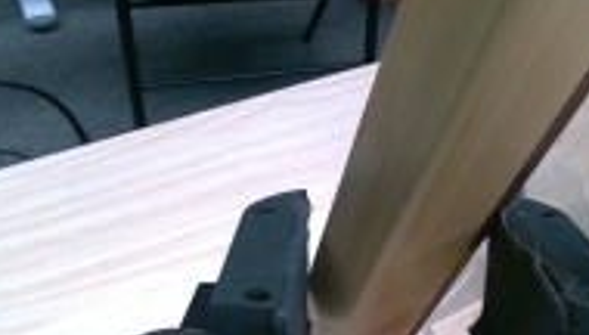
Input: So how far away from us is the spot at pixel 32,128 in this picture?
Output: 137.3 centimeters
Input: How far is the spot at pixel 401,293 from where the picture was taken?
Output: 10.0 centimeters
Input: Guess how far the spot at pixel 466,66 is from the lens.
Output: 6.6 centimeters
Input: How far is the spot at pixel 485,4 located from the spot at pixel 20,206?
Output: 36.5 centimeters
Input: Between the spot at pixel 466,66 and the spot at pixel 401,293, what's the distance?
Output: 4.5 centimeters
